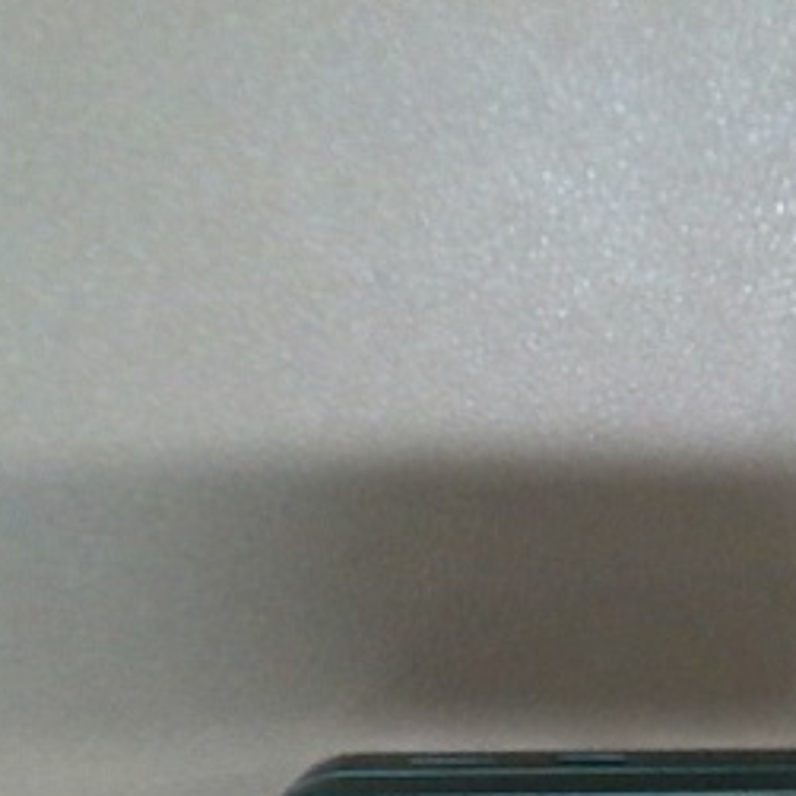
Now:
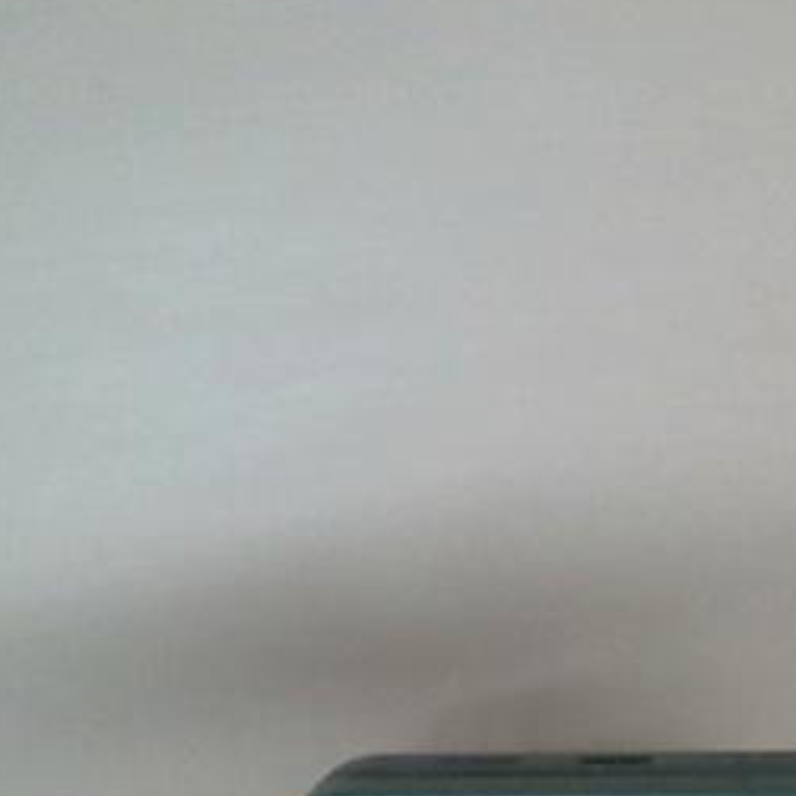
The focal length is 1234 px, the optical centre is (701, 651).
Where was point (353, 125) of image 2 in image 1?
out of view
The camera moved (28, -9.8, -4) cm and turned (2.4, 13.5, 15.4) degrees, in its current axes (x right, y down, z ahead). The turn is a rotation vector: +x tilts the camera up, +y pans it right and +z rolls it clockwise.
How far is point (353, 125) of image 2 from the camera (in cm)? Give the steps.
Same point in image 1: out of view, so can't triangulate
Depth ≈ 21.0 cm
